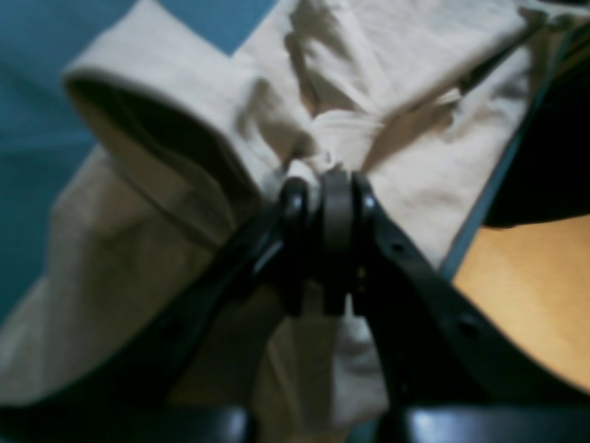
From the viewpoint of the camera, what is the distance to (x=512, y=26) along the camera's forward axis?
21.5 cm

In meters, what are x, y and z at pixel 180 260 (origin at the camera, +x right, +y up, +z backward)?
(-0.055, -0.019, -0.167)

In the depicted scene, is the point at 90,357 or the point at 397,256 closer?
the point at 397,256

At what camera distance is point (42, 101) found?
0.191 m

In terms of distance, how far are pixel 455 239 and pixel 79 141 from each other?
22.4cm

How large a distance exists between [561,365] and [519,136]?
1128 millimetres

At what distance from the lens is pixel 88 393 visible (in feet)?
0.171

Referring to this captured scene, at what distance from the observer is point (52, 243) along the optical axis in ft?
0.568

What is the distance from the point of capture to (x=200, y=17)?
218 millimetres

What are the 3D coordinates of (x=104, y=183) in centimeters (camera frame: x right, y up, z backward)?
(-8.9, 1.8, -16.6)

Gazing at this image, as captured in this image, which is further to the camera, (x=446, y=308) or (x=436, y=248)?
(x=436, y=248)

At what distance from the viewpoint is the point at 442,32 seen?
0.681ft

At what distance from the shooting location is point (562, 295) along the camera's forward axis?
99.9 cm

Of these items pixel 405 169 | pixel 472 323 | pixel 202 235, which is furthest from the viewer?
pixel 405 169

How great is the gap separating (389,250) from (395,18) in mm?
191

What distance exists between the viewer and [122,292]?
0.544ft

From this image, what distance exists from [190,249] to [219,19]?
0.151m

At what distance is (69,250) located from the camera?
0.552ft

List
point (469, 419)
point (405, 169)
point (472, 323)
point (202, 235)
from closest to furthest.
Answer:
point (469, 419) < point (472, 323) < point (202, 235) < point (405, 169)

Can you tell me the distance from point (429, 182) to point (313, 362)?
0.426ft

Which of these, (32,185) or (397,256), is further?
(32,185)

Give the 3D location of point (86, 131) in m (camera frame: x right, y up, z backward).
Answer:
(-0.111, 0.048, -0.191)

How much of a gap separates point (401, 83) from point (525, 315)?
1.088m
